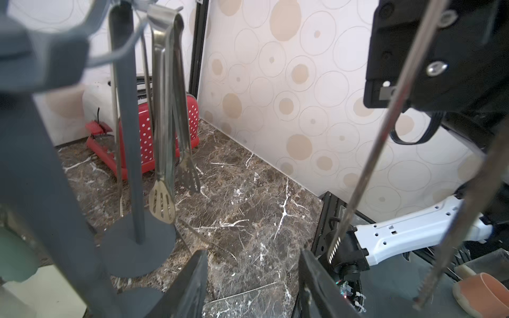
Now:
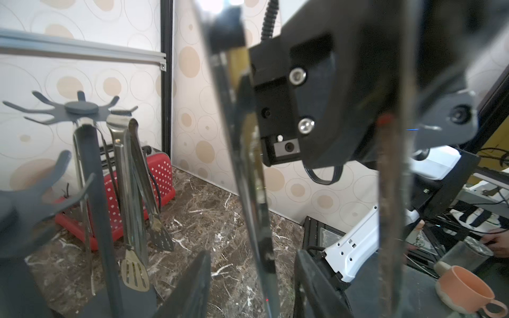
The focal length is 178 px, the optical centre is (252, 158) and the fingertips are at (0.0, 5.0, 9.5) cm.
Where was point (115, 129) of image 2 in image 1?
[157, 29]
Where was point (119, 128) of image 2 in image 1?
[162, 28]
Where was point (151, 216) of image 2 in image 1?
[182, 152]
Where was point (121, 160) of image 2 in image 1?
[160, 71]
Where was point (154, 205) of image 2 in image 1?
[187, 139]
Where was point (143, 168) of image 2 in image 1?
[181, 91]
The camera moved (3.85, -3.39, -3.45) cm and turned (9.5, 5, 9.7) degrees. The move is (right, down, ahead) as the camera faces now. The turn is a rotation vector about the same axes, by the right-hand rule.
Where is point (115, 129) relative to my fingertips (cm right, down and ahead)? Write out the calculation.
Same point in image 1: (157, 29)
Lens distortion: small, but non-square pixels can throw off triangulation
Depth by eye ≈ 19.1 cm
Right of the camera ≈ -14.7 cm
Down from the camera ≈ -2.9 cm
Offset = (right, down, depth) - fingertips = (-14.7, -2.9, 19.1) - (0.0, 5.0, 9.5) = (-14.7, -7.9, 9.6) cm
Would the fingertips close on that exact spot? no
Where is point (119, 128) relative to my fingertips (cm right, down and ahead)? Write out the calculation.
Same point in image 1: (162, 28)
Lens distortion: small
Without the rotation = (162, 28) rotated by (-9.5, -5, -9.7) degrees = (134, 80)
Disparity in y = 80 - 128 = -48 px
Pixels from centre = 80 - 158 = -78 px
Depth = (focal length × move down - pixels from centre × move ahead) / disparity = (178 × (-3.39) - (-78) × (-3.45)) / (-48) = (-603.42 - 269.1) / (-48) = -872.52 / (-48) = 18.2 cm
Right of the camera ≈ -13.5 cm
Down from the camera ≈ -2.9 cm
Offset = (right, down, depth) - fingertips = (-13.5, -2.9, 18.2) - (0.0, 5.0, 9.5) = (-13.5, -7.9, 8.7) cm
Would the fingertips close on that exact spot? no
